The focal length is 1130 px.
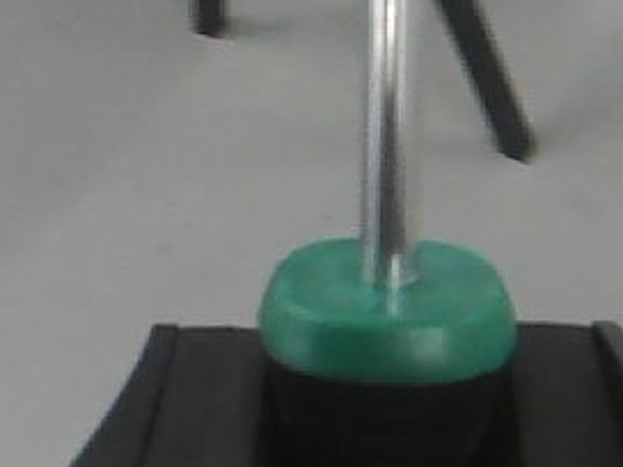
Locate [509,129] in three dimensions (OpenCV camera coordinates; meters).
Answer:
(0.268, -0.140, 1.521)

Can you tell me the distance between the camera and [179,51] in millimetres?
1788

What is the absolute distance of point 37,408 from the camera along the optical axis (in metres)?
1.450

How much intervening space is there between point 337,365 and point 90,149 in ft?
5.341

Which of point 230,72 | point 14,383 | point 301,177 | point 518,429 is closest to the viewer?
point 518,429

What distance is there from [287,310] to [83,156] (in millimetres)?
1620

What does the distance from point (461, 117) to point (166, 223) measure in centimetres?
44.1

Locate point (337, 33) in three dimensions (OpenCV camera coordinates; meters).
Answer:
(0.040, -0.313, 1.759)

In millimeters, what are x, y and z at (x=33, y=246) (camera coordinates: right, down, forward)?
(-378, 15, 1602)

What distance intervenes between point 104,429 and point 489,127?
1.461m

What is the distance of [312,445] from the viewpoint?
10.5 centimetres

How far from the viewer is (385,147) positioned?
110 mm

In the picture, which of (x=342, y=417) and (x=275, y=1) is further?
(x=275, y=1)

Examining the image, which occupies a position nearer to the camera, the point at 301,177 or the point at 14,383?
the point at 14,383

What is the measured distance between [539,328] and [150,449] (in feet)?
0.149

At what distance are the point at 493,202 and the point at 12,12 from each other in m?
0.893

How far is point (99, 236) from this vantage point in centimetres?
159.5

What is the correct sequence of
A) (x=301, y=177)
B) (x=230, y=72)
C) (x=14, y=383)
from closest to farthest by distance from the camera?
(x=14, y=383)
(x=301, y=177)
(x=230, y=72)

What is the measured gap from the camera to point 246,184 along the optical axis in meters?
1.610

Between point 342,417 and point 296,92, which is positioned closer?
point 342,417

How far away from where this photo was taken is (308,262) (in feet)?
0.387

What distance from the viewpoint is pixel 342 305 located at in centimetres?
10.7

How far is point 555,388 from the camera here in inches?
4.11
